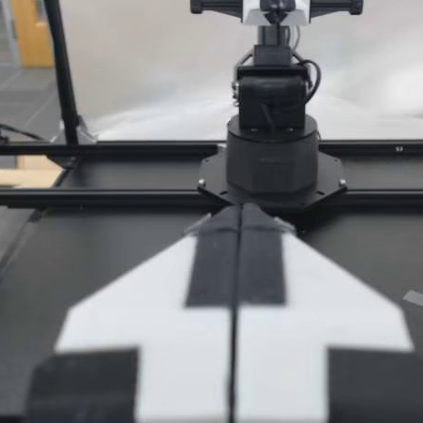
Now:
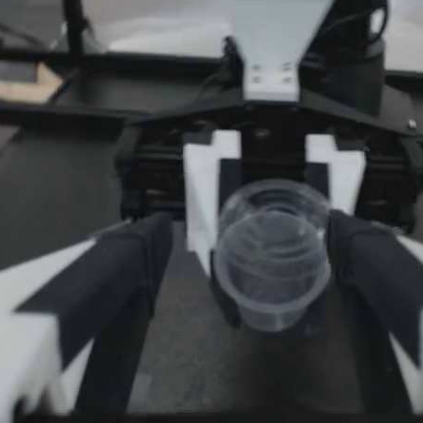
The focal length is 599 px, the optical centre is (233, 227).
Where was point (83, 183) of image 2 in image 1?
[94, 249]
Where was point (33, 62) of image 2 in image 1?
[37, 154]
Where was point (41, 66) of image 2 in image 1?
[44, 157]
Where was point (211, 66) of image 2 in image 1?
[183, 147]
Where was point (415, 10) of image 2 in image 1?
[344, 89]
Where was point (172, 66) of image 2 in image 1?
[151, 149]
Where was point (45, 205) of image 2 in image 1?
[67, 268]
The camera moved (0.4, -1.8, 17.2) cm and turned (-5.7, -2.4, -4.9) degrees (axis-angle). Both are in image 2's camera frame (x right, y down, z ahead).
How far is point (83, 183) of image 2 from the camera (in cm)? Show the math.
Match in image 1: (94, 249)
Lens distortion: small
Without the rotation = (94, 249) rotated by (5.7, 2.4, 4.9) degrees = (121, 179)
Parallax in x = 121 − 83 = 38 px
Pixels from centre = 121 − 233 = -112 px
Depth = (focal length × move right − pixels from centre × move ahead) ÷ parallax = (599 × 0.4 − (-112) × 17.2) ÷ 38 = (239.6 − (-1926.4)) ÷ 38 = 2166 ÷ 38 = 57.0 cm
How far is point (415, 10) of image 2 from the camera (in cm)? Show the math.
Match in image 1: (344, 89)
Lens distortion: small
Without the rotation = (344, 89) rotated by (5.7, 2.4, 4.9) degrees = (388, 35)
Parallax in x = 388 − 415 = -27 px
Pixels from centre = 388 − 233 = 155 px
Depth = (focal length × move right − pixels from centre × move ahead) ÷ parallax = (599 × 0.4 − 155 × 17.2) ÷ (-27) = (239.6 − 2666) ÷ (-27) = -2426.4 ÷ (-27) = 89.9 cm
